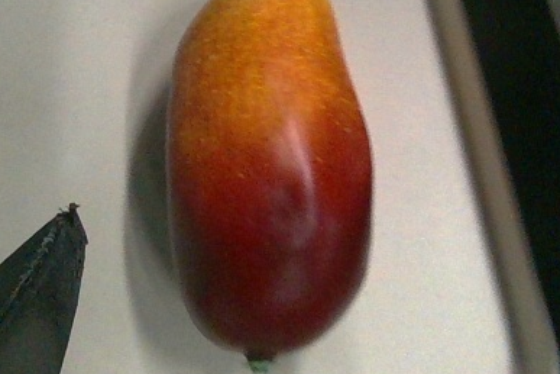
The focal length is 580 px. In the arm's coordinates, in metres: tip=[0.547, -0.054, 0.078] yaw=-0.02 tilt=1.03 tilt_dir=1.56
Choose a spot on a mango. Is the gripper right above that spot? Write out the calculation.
Mango: pixel (268, 164)
Spot straight below the gripper: (308, 283)
Offset right in the picture ~ -0.009 m
Offset up in the picture ~ 0.027 m
Picture right, in the arm's axes = (cos(yaw), sin(yaw)) = (cos(-0.02), sin(-0.02)) = (1.000, -0.020)
Picture up, in the arm's axes = (-sin(yaw), cos(yaw)) = (0.020, 1.000)
Move = offset right * picture right + offset up * picture up = -0.009 * (1.000, -0.020) + 0.027 * (0.020, 1.000) = (-0.008, 0.027) m
New position = tip + move = (0.547, -0.054) + (-0.008, 0.027) = (0.539, -0.027) m
Length of the move = sqrt((-0.008)**2 + 0.027**2) = 0.028 m
Lined up (within 0.02 m)? 0.028 >= 0.02, so no
